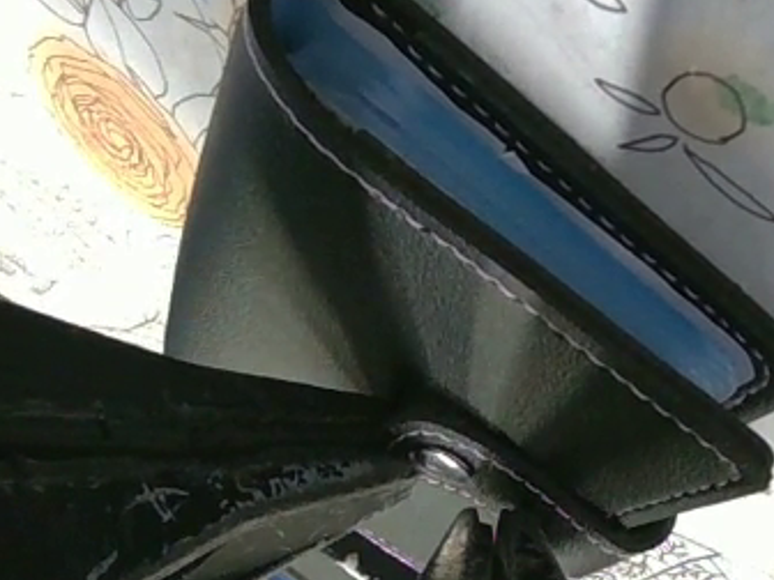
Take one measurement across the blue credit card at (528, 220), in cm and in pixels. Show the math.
Physical size ≈ 6.7 cm
Edges: (274, 0), (732, 397)
Apparent size = √((732 - 274)² + (397 - 0)²) = 606 px
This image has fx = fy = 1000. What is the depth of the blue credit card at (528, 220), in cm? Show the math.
Distance = focal length · physical size / apparent size = 1000 · 6.7 / 606 = 11.1 cm
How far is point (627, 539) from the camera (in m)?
0.14
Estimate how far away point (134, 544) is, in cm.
9.5
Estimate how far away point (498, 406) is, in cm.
12.5
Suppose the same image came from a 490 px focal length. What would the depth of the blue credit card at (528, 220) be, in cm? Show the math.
Distance = focal length · physical size / apparent size = 490 · 6.7 / 606 = 5.4 cm
